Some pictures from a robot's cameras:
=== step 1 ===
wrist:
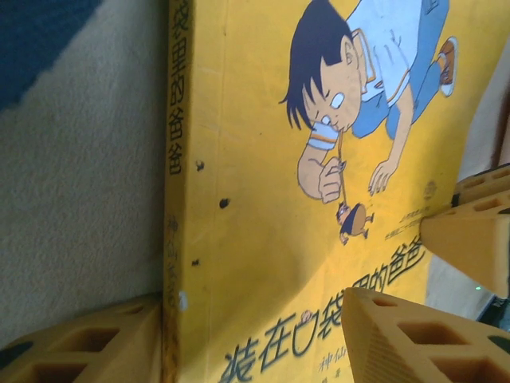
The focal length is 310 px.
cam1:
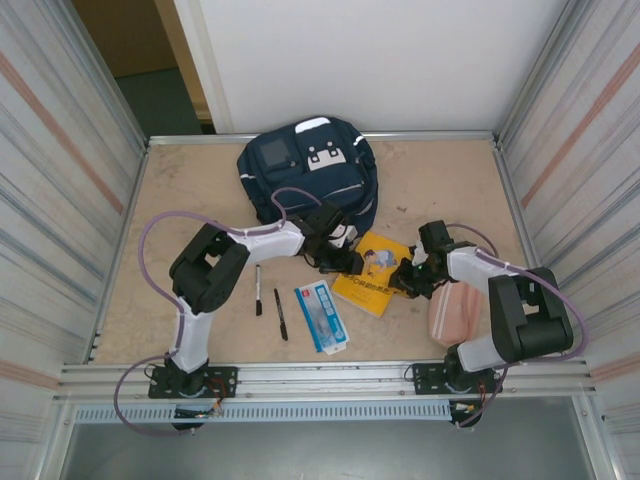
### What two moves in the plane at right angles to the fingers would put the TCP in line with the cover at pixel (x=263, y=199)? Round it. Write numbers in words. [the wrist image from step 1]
Right zero centimetres, up three centimetres

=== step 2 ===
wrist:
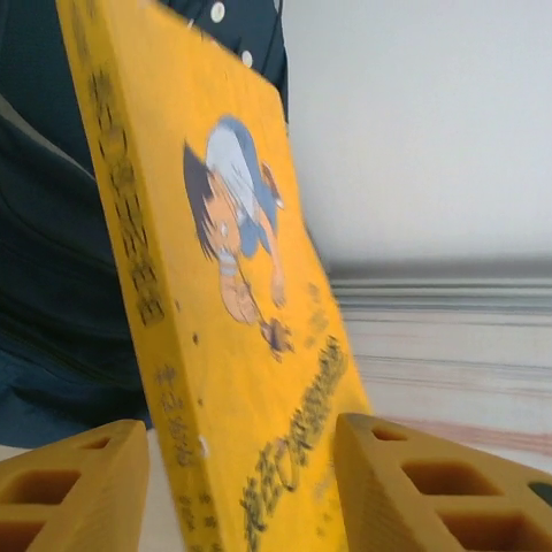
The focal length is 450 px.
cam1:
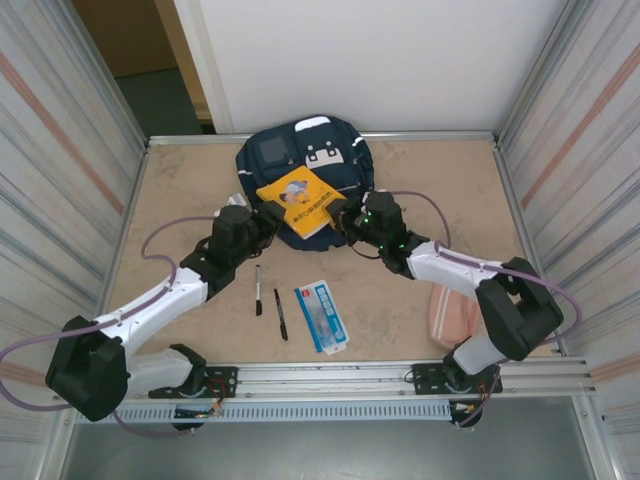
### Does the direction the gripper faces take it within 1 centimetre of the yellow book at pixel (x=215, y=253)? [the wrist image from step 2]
Nope

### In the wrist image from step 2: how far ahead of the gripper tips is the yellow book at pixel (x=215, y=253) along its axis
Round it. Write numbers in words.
Five centimetres

